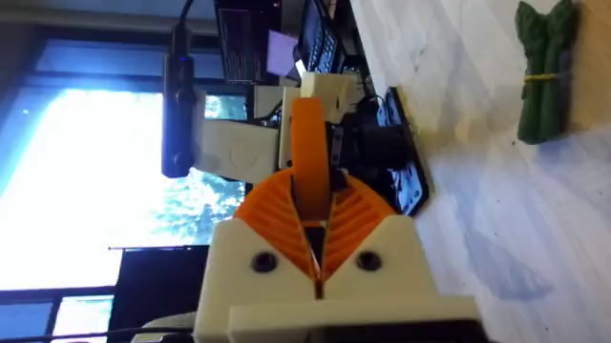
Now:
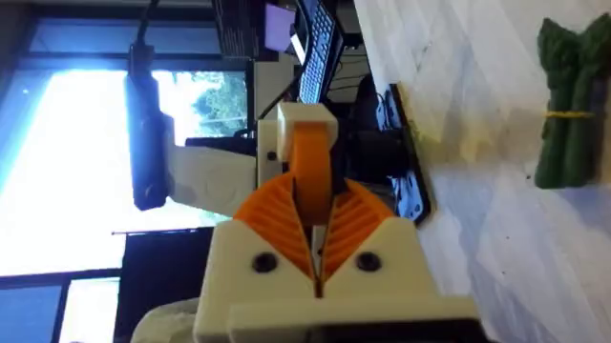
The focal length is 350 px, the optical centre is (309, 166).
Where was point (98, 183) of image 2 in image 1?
[96, 200]
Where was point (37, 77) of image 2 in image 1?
[42, 94]
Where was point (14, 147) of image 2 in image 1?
[15, 162]
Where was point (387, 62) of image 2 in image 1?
[387, 68]
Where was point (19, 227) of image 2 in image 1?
[13, 243]
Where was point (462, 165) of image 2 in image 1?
[457, 147]
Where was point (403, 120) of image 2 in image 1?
[402, 117]
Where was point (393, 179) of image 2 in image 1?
[394, 172]
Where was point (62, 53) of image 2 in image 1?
[69, 73]
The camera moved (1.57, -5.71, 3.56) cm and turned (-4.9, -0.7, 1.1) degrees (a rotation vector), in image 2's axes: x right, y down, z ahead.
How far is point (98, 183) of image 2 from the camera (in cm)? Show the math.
In image 1: (96, 200)
Lens distortion: small
With the camera's turn undone = (96, 200) rotated by (4.9, 0.7, -1.1) degrees = (103, 174)
Disparity in y = 174 - 183 = -9 px, too small to triangulate
Estimated depth ≈ 236.2 cm
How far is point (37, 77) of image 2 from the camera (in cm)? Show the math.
In image 1: (42, 94)
Lens distortion: small
With the camera's turn undone = (42, 94) rotated by (4.9, 0.7, -1.1) degrees = (42, 68)
Disparity in y = 68 - 77 = -9 px, too small to triangulate
Estimated depth ≈ 241.8 cm
